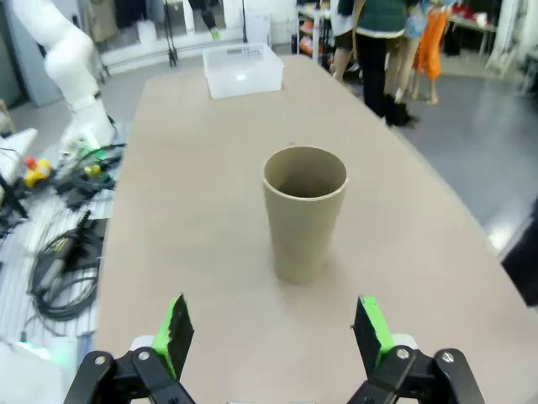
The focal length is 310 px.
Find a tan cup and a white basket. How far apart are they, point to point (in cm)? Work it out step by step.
Tan cup: at (305, 178), depth ≈ 34.6 cm
White basket: at (238, 75), depth ≈ 72.8 cm
Offset in the image plane ≈ 33.9 cm
Depth offset = 72.8 − 34.6 = 38.2 cm
Straight-line distance = √(offset in the image plane² + depth offset²) = √(33.9² + 38.2²) = 51.1 cm
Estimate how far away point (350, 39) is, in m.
1.967
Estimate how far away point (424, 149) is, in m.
2.047
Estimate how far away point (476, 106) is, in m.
2.618
